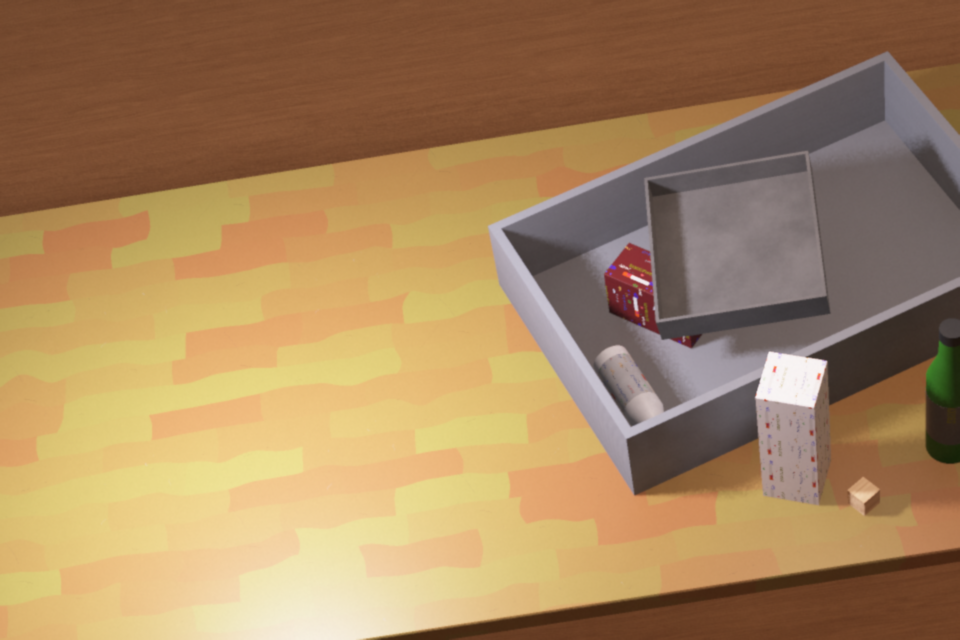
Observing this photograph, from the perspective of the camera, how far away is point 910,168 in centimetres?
347.3

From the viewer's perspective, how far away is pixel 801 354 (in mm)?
3149

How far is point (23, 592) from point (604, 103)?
1845 mm

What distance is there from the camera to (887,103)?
3499 mm

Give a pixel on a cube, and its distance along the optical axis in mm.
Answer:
[863, 496], 3116 mm

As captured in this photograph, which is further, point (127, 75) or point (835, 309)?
point (127, 75)

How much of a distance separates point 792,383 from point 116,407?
0.929 m

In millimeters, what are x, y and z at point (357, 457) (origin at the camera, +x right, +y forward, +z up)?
(-157, 3289, -177)

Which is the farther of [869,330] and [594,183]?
[594,183]

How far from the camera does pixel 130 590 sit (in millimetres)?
3203

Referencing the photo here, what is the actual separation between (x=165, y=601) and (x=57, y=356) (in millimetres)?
447

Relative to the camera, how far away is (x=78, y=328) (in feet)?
11.448

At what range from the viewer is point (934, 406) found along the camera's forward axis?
10.131 feet

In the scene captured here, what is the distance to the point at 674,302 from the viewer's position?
3.270 m

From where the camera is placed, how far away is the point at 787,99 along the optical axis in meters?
3.423

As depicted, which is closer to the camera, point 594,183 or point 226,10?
point 594,183

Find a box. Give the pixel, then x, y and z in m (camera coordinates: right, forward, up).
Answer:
(794,428), at (0.373, 3.040, -0.129)

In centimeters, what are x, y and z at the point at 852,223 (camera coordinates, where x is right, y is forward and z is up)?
(49.8, 342.5, 12.9)

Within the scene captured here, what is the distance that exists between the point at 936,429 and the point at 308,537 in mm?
791
